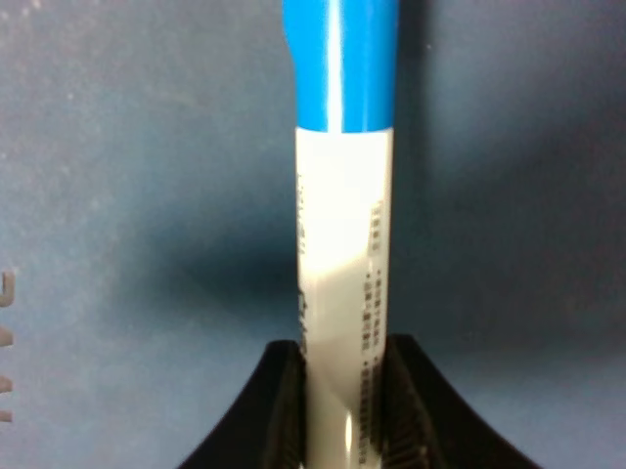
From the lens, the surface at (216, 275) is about 122 mm away.
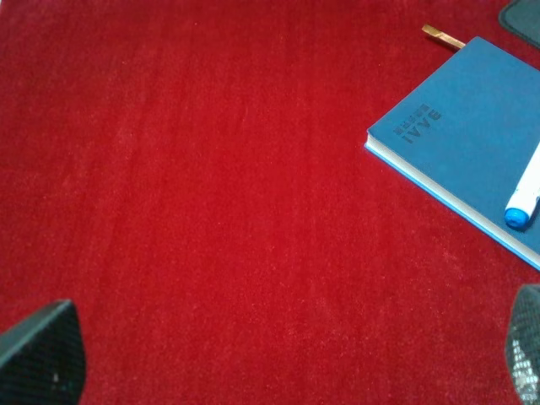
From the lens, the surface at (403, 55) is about 468 mm away.
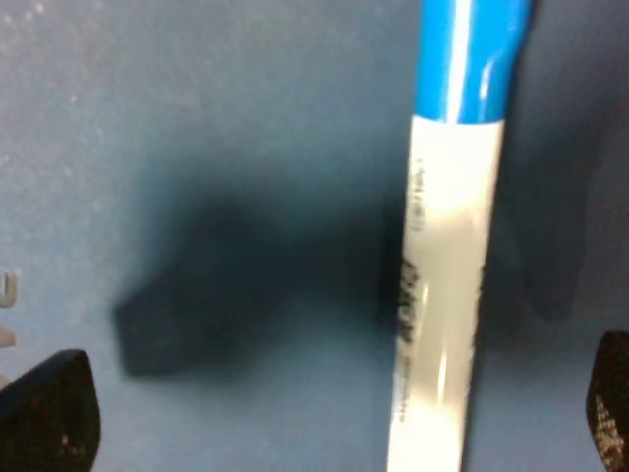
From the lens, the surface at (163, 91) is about 110 mm away.
